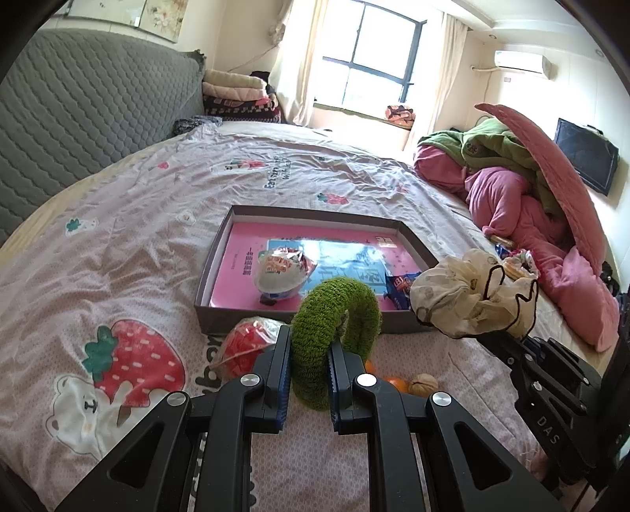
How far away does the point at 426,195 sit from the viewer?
2.174 feet

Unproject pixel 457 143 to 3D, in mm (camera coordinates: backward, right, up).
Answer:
(-831, 650, 564)

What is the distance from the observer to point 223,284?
0.847ft

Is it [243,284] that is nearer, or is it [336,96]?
[243,284]

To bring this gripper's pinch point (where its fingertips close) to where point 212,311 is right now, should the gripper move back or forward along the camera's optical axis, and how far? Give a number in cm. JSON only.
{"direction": "forward", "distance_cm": 6.2}

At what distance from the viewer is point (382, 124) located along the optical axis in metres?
2.51

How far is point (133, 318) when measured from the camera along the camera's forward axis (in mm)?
186

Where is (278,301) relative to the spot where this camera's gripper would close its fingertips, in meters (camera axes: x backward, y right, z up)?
(-0.122, -0.034, 0.002)

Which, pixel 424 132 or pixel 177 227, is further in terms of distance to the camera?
pixel 424 132

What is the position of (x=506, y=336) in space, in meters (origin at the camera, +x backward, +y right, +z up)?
(-0.119, 0.130, -0.044)

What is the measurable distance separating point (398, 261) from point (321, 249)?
0.395ft

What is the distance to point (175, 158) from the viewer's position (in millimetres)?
566

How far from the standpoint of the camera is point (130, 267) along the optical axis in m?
0.25

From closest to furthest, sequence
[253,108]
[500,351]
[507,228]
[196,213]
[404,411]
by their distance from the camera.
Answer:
[404,411]
[500,351]
[196,213]
[507,228]
[253,108]

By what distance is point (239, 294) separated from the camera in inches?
9.87

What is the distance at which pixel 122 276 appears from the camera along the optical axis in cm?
23.7

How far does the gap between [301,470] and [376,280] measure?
0.24 m

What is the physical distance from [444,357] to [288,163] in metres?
0.62

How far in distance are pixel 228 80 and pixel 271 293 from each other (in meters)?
1.91

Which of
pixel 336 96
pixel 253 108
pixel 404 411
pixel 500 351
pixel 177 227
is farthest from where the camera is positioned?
pixel 336 96

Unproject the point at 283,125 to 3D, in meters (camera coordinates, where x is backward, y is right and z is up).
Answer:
(-1.462, -0.194, 0.997)

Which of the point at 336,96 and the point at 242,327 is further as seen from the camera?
the point at 336,96

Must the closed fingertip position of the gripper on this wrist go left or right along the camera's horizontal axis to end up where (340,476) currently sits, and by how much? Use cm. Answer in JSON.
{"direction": "right", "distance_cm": 2.1}

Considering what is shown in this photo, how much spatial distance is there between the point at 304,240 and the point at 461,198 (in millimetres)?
818

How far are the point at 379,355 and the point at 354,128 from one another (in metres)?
2.97

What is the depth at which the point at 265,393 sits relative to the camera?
73 millimetres

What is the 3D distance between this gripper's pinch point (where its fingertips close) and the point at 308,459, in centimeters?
10.2
